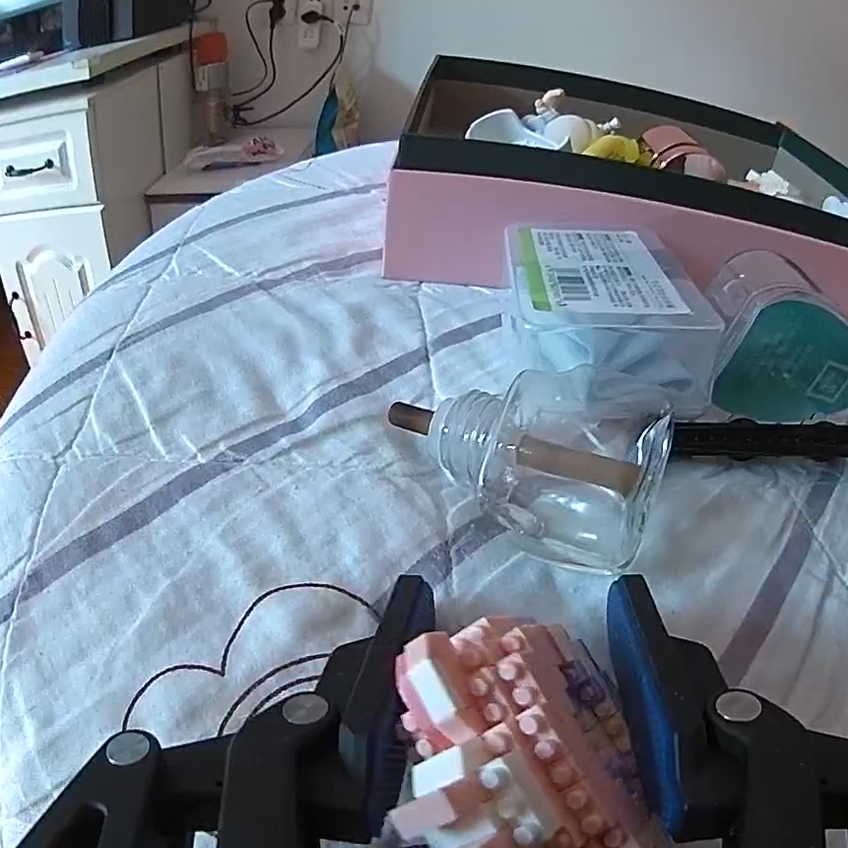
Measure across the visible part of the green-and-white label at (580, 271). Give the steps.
Actual size ≈ 4.5 cm
Endpoints: (523, 269), (666, 275)
Apparent size = sqrt((666 - 523)^2 + (275 - 269)^2) = 143 px
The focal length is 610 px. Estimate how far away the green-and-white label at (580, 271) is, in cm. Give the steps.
Distance from the camera = focal length * actual size / apparent size = 610 * 4.5 / 143 = 19.2 cm
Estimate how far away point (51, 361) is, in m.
0.16
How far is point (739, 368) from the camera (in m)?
0.18
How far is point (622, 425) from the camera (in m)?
0.15
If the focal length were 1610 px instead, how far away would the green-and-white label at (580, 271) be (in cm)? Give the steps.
Distance from the camera = focal length * actual size / apparent size = 1610 * 4.5 / 143 = 50.7 cm
